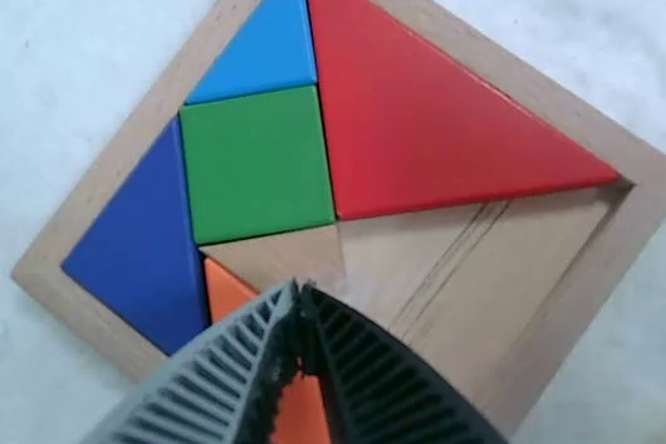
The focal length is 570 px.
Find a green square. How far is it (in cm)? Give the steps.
Location: (259, 162)
Endpoints: (246, 96), (265, 234)
Span in the image = sqrt((265 - 246)**2 + (234 - 96)**2) = 139 px
Actual span ~ 3.5 cm
Depth = focal length * actual span / span in the image = 570 * 3.5 / 139 = 14.4 cm
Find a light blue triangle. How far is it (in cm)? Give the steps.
Location: (263, 42)
Endpoints: (241, 28), (313, 84)
Span in the image = sqrt((313 - 241)**2 + (84 - 28)**2) = 91 px
Actual span ~ 2.4 cm
Depth = focal length * actual span / span in the image = 570 * 2.4 / 91 = 15.0 cm
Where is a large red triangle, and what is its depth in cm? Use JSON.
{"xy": [432, 112], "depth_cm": 14.0}
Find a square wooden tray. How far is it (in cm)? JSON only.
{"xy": [646, 194], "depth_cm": 13.7}
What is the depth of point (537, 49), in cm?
14.9
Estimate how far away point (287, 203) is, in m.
0.14
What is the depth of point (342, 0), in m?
0.14
